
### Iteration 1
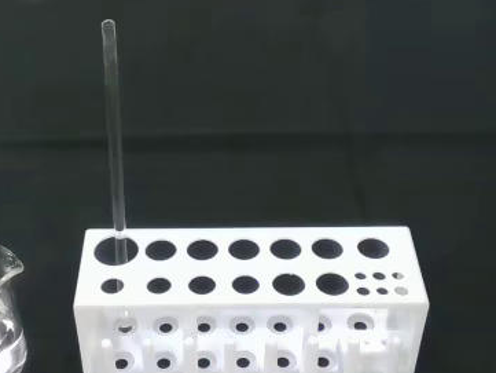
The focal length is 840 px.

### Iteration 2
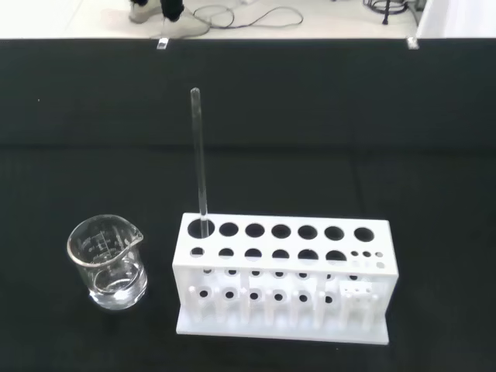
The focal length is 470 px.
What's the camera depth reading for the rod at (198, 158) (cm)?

approximately 50.4 cm

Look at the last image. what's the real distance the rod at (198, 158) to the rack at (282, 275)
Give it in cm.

approximately 15.3 cm

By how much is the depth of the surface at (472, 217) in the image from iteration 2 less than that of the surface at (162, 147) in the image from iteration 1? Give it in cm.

16.1 cm

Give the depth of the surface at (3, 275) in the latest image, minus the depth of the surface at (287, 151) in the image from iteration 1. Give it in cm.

-21.3 cm

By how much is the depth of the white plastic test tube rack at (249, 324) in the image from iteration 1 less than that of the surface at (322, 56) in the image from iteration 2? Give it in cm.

36.1 cm

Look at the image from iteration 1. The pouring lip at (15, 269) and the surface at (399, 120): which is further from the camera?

the surface at (399, 120)

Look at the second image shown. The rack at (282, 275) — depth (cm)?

approximately 49.4 cm

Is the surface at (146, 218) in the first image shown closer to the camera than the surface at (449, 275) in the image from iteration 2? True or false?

false

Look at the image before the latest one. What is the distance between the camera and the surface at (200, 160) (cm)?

approximately 78.4 cm

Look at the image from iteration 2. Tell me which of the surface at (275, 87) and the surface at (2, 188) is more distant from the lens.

the surface at (275, 87)

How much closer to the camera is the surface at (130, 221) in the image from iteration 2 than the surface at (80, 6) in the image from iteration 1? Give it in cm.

35.3 cm

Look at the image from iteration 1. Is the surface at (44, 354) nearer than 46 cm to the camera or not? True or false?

false

